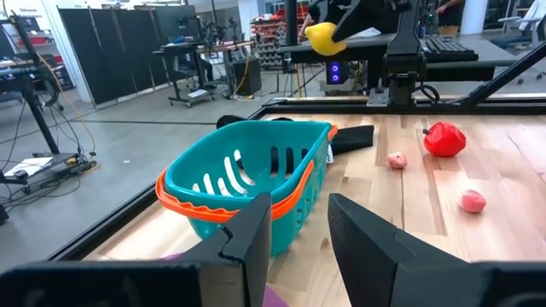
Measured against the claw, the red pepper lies right.
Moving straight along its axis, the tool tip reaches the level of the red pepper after 13.3 inches.
